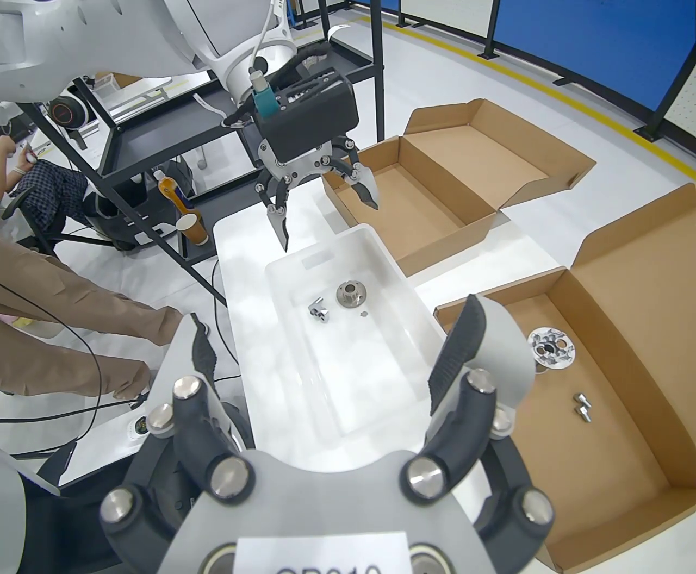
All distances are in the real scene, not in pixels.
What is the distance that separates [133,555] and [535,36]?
260.1 cm

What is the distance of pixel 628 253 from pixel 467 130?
0.450 meters

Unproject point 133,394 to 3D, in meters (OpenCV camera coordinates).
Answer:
(-0.845, 0.446, 1.022)

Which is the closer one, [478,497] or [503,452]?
[503,452]

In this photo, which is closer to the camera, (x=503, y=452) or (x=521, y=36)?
(x=503, y=452)

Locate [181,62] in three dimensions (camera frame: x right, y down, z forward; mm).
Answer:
(-178, -245, 268)

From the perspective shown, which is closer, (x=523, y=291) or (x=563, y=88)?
(x=523, y=291)

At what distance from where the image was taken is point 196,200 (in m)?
1.043

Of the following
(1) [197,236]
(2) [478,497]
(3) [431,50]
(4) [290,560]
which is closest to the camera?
(4) [290,560]

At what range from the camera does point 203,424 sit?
0.069 metres

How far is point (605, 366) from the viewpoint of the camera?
0.345 m

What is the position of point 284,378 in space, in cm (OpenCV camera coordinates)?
(-9.6, 15.4, 42.4)

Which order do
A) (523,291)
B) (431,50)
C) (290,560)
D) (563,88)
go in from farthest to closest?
(431,50) > (563,88) > (523,291) > (290,560)

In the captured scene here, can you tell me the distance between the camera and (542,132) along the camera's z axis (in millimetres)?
517

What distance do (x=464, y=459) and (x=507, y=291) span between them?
1.277 ft

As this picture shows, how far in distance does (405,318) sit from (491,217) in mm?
234

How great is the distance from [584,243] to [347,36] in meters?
3.516

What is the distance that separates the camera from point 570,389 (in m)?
0.348

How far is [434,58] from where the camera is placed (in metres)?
2.110

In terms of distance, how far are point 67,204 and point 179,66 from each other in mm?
1497

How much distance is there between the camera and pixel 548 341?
1.100 ft

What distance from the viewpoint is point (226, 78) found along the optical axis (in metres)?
0.234

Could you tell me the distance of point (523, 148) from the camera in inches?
21.65
